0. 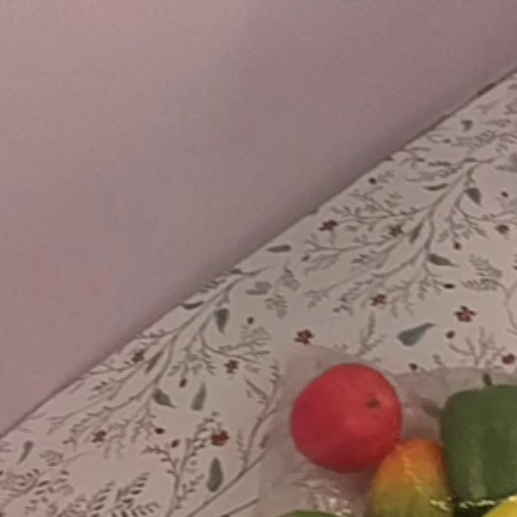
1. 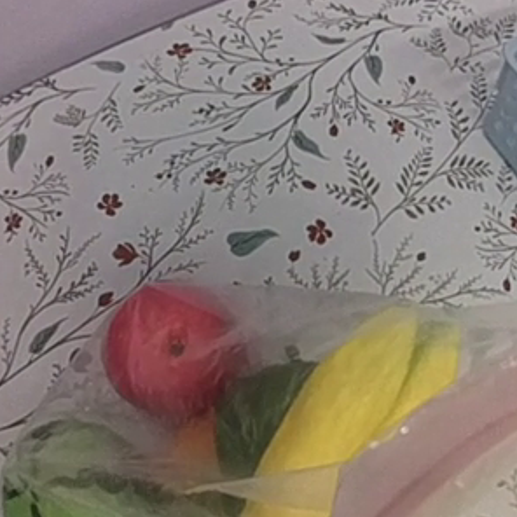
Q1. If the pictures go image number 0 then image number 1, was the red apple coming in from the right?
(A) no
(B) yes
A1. (B) yes

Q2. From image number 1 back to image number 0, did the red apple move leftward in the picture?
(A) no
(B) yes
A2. (A) no

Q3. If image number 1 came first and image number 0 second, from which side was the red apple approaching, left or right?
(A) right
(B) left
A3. (B) left

